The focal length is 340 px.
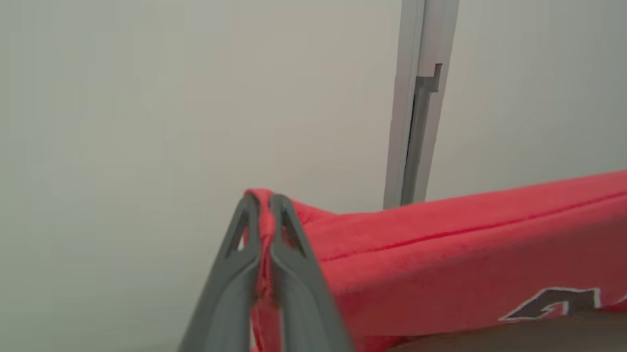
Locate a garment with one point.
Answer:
(456, 255)

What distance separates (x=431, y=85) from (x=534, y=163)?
218mm

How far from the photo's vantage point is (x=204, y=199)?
16.25 inches

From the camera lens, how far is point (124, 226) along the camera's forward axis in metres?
0.401

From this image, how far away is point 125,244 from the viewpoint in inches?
16.17

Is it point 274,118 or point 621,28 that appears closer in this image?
point 274,118

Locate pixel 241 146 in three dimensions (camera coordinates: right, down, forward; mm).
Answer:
(-84, -35, 396)

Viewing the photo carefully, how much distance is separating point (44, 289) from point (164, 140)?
0.893 ft

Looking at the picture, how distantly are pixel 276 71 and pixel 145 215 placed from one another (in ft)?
0.772

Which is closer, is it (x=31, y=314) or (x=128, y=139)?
(x=128, y=139)

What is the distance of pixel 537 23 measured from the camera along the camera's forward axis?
1.404ft

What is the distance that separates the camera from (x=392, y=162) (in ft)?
1.516

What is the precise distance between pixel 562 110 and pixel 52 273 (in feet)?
2.333

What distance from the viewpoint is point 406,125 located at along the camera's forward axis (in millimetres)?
444

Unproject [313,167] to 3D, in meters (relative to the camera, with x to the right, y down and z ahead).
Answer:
(0.000, -0.010, 0.433)

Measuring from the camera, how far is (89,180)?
0.366m

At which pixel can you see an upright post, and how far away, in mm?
(422,81), 426 mm

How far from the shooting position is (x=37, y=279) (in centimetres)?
39.9

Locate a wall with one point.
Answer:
[36, 152]
